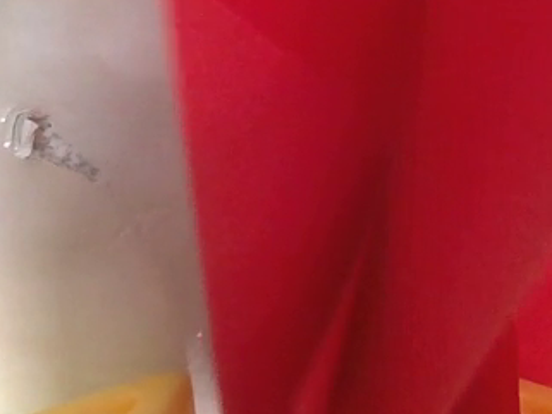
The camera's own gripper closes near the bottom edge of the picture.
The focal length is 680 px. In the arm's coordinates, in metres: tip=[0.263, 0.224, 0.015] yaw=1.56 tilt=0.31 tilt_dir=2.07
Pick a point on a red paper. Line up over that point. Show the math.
Red paper: at (363, 201)
Spot straight below the gripper: (315, 367)
Error right in the image ≈ 0.007 m
Error up in the image ≈ 0.027 m
Image right, in the arm's axes = (cos(yaw), sin(yaw)) = (cos(1.56), sin(1.56)) = (0.011, 1.000)
Image up, in the arm's axes = (-sin(yaw), cos(yaw)) = (-1.000, 0.011)
Move = error right × image right + error up × image up = 0.007 × (0.011, 1.000) + 0.027 × (-1.000, 0.011) = (-0.027, 0.007) m
Goal = tip + move = (0.263, 0.224) + (-0.027, 0.007) = (0.236, 0.231) m
Distance to move = √((-0.027)² + 0.007²) = 0.028 m
Lined up already (within 0.02 m)? 0.028 ≥ 0.02, so no
